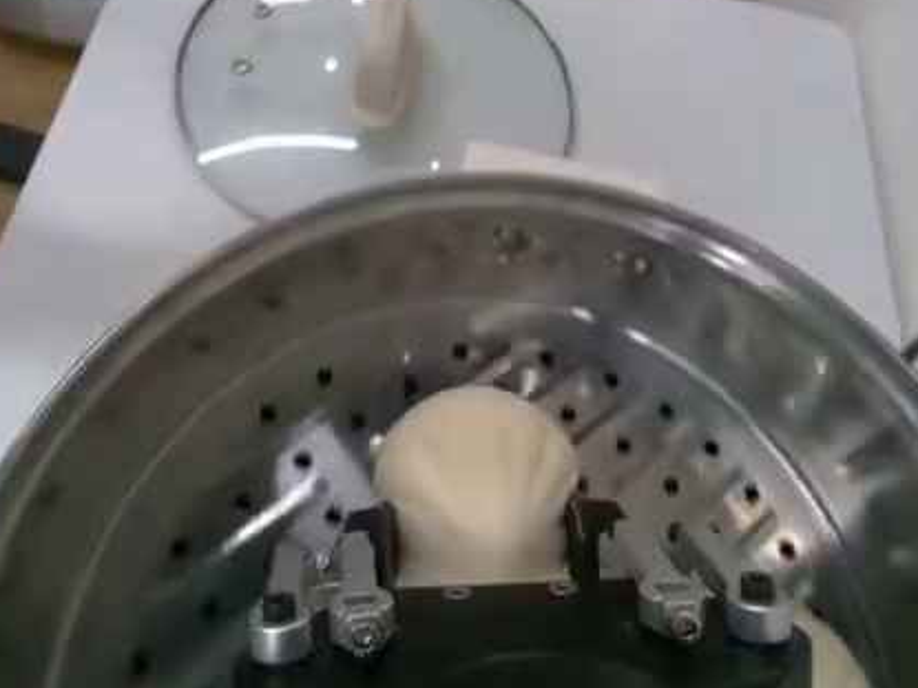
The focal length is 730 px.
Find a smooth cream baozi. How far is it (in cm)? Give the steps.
Pixel: (474, 483)
Endpoints: (377, 488), (578, 479)
Size in pixels = sqrt((578 - 377)^2 + (488 - 479)^2) = 201 px
True size ≈ 6.7 cm
Depth = focal length * true size / size in pixels = 730 * 6.7 / 201 = 24.3 cm
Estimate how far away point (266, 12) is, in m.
0.554
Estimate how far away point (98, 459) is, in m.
0.215
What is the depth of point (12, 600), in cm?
18.8
